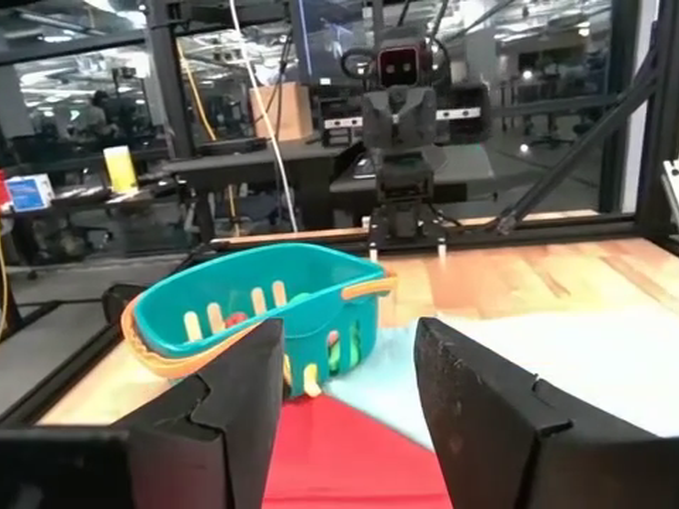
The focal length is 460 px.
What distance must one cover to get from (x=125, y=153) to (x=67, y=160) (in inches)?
70.47

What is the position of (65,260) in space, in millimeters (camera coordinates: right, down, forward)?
(-2285, 53, 3661)

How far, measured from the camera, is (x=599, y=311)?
1.629ft

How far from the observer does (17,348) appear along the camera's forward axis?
2.414 m

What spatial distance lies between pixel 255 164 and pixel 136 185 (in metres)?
1.247

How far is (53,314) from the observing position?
282.9 centimetres

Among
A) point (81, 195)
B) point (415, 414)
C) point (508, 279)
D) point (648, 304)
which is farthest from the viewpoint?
point (81, 195)

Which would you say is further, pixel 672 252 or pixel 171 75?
pixel 171 75

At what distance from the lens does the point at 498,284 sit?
598 millimetres

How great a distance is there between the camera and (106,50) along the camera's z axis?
11.097 ft

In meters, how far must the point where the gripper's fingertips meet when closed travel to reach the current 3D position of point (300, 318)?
0.262

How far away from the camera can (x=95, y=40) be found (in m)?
3.346

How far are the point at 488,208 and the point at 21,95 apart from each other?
12.789ft

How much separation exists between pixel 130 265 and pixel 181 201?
8.983 ft

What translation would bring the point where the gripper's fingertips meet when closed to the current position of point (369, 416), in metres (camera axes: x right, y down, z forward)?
(0.021, 0.110, 0.258)

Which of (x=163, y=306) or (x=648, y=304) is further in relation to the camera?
(x=648, y=304)

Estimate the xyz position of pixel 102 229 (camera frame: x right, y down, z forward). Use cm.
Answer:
(-197.6, -20.6, 368.3)

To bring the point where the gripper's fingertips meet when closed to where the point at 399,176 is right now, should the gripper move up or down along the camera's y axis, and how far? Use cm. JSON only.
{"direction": "up", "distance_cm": 13.8}

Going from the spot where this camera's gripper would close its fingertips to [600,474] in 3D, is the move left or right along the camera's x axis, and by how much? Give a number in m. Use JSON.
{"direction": "right", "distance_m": 0.024}

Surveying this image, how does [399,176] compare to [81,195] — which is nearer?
[399,176]

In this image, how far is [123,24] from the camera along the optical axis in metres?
3.346

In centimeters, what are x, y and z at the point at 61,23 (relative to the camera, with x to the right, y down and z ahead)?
(-210.5, -175.0, 332.1)

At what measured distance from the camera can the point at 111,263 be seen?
12.136ft

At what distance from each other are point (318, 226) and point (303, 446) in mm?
798

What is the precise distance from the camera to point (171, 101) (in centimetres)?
112.7

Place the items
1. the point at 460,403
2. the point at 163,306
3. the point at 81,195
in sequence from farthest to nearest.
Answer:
the point at 81,195, the point at 163,306, the point at 460,403

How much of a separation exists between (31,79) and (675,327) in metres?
4.260
